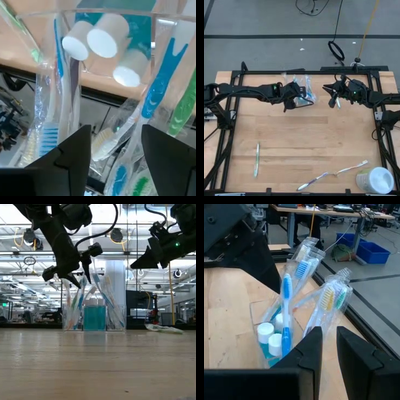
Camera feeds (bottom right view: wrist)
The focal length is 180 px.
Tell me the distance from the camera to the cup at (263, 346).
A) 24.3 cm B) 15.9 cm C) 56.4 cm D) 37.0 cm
A) 24.3 cm
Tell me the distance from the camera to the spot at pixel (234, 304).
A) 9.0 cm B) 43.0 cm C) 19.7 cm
B) 43.0 cm
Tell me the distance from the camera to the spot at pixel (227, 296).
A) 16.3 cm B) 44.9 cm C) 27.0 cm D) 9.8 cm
B) 44.9 cm
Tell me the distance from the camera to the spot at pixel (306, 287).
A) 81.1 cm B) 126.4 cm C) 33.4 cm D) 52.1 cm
D) 52.1 cm
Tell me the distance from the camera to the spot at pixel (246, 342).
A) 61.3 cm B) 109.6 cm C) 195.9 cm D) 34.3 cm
D) 34.3 cm
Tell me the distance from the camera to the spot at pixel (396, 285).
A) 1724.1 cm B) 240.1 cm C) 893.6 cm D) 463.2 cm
B) 240.1 cm
